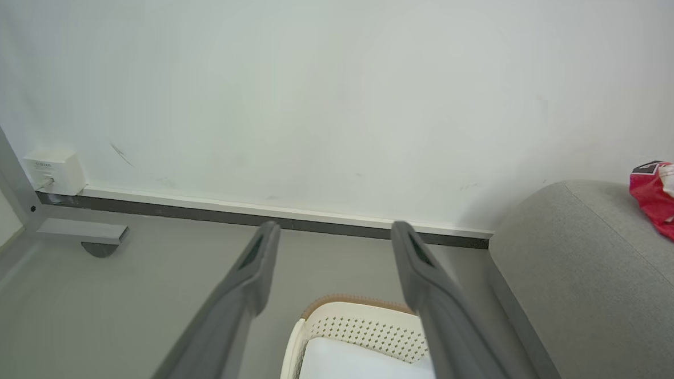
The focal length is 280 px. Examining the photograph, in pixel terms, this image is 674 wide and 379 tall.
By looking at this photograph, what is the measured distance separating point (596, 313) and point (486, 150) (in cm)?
38.4

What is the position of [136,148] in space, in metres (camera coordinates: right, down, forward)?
(-0.450, -0.094, 0.611)

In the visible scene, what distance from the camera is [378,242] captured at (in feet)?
2.62

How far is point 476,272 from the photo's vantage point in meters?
0.77

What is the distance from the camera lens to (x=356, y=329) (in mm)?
485

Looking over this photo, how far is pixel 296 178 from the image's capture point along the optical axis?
2.246 feet

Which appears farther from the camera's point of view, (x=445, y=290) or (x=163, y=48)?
(x=163, y=48)

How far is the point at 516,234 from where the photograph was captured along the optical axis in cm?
61.0

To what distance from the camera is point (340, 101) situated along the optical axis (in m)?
0.58

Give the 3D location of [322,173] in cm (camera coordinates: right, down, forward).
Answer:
(-3.5, -3.7, 68.0)

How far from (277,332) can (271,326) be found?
1.9cm

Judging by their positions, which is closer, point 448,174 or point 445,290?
point 445,290

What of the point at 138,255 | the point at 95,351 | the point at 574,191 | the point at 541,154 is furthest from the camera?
the point at 541,154

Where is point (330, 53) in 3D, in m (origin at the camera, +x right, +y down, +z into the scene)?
(-0.012, -0.253, 0.533)

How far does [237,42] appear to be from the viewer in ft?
1.68

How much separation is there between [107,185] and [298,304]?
55.4 cm

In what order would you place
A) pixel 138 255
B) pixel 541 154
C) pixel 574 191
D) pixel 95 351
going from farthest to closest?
pixel 541 154 > pixel 138 255 > pixel 574 191 > pixel 95 351

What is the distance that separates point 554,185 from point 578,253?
0.17m

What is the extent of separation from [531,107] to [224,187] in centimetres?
72.3

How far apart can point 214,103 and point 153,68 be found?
121mm

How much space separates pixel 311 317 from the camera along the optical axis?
1.379ft

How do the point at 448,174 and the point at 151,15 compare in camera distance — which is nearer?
the point at 151,15

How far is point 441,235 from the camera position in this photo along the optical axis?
2.672ft
